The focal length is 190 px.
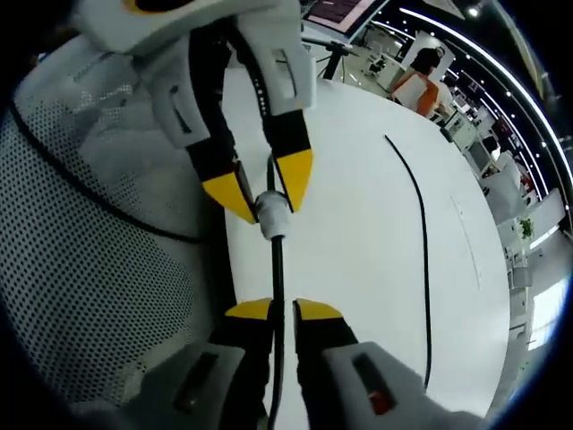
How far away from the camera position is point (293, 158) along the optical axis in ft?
0.328

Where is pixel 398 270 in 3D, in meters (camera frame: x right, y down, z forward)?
(0.164, 0.078, 0.235)

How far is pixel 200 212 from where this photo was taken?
0.206 meters

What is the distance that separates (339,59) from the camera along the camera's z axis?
18.76 inches

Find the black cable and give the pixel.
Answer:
(277, 269)

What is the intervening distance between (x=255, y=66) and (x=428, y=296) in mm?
359

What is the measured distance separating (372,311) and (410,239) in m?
0.145

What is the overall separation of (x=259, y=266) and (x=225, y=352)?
0.143 metres

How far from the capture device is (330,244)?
22.7 cm

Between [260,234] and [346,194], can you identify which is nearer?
[260,234]

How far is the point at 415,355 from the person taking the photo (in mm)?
180

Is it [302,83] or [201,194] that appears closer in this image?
[302,83]

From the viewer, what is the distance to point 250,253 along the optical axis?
0.197m

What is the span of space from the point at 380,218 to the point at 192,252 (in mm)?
262

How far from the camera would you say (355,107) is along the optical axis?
0.424 meters

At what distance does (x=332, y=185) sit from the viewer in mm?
270

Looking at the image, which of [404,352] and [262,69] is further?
[404,352]

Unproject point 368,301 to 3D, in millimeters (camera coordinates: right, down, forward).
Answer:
(102, 105, 205)
